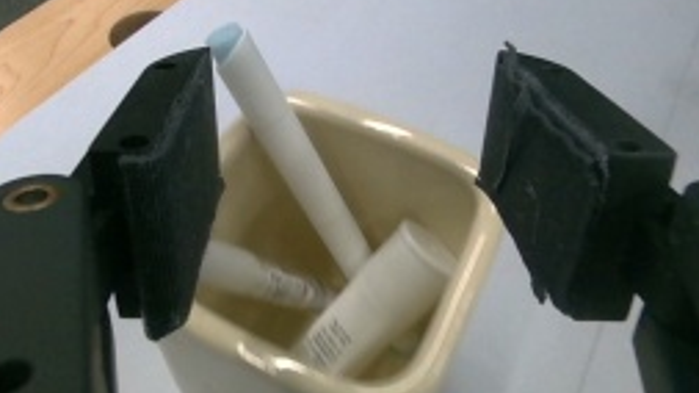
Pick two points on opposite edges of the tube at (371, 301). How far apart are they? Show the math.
True size ≈ 2.1 cm
Edge pixels: (348, 281), (404, 330)
Size in the image = √((404 - 348)² + (330 - 281)²) = 74 px
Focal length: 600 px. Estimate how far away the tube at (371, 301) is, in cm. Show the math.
Depth = focal length · true size / size in the image = 600 · 2.1 / 74 = 17.0 cm
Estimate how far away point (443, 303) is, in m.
0.140
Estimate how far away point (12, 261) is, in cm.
6.7
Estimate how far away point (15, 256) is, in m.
0.067
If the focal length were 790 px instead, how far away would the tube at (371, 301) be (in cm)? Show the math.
Depth = focal length · true size / size in the image = 790 · 2.1 / 74 = 22.4 cm
